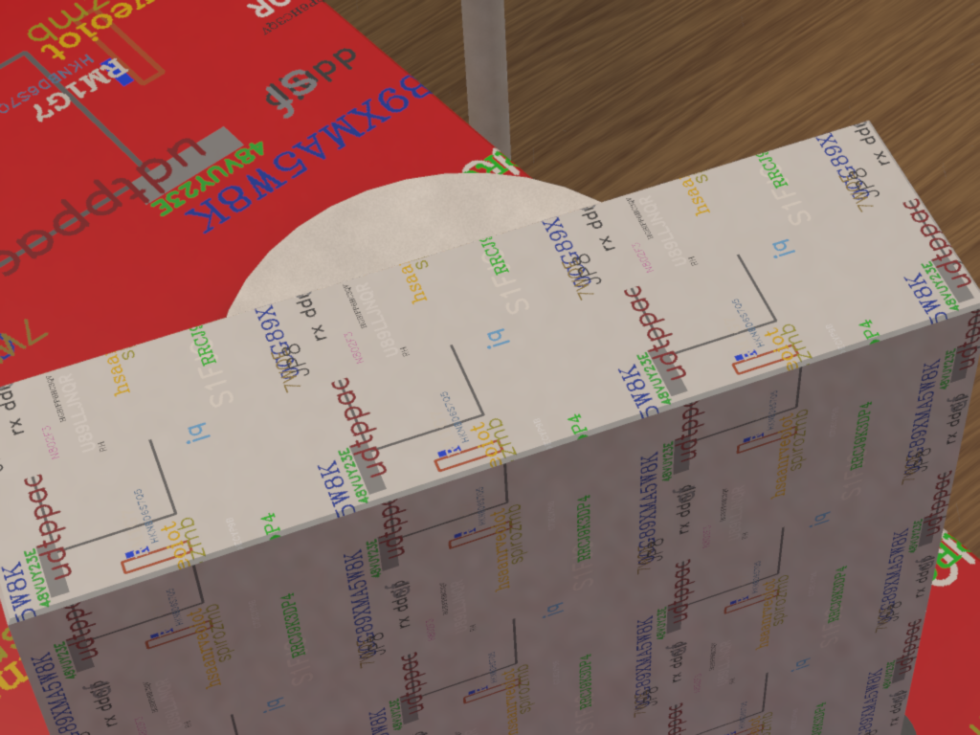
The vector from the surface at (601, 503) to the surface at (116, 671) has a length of 0.104 m.
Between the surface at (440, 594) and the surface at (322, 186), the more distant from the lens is the surface at (322, 186).
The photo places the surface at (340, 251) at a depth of 0.891 m.
